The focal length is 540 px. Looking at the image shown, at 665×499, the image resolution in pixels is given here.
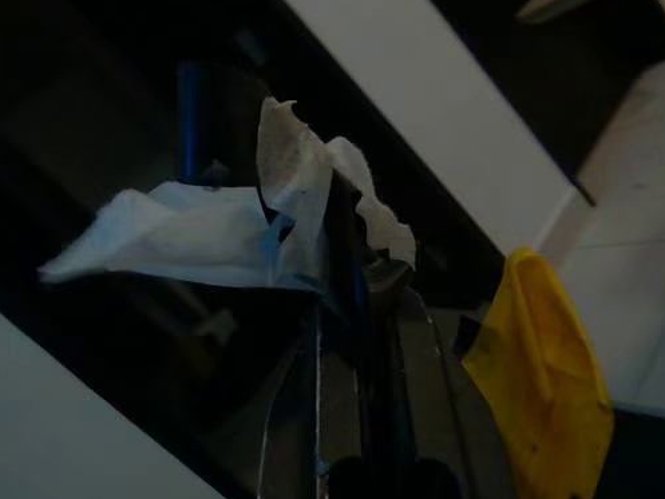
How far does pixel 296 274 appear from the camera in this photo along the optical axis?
0.10 meters

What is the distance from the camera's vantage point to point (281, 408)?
77mm

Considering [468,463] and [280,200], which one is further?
[280,200]

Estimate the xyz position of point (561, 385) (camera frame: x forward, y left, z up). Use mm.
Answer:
(97, -40, -24)

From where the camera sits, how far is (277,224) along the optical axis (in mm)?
99

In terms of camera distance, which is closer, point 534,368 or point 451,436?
point 451,436

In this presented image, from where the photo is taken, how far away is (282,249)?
97 millimetres

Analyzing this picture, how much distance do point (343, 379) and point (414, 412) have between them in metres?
0.01

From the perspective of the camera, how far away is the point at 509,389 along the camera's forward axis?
100 millimetres

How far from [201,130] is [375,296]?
5.0cm

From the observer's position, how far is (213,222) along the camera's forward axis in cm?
10.4

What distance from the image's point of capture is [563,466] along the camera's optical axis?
8.9 cm

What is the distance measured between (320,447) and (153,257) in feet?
0.18

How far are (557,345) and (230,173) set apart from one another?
7.1 cm

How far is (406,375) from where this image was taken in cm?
7.9

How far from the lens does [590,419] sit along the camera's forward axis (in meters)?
0.09

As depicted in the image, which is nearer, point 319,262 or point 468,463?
point 468,463

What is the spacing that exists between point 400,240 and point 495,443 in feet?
0.17

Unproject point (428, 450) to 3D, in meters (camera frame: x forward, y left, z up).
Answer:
(0.070, -0.012, -0.025)

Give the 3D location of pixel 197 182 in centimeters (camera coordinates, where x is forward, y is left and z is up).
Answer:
(11.0, 2.8, 1.4)

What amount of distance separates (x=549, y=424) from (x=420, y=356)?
0.03 meters
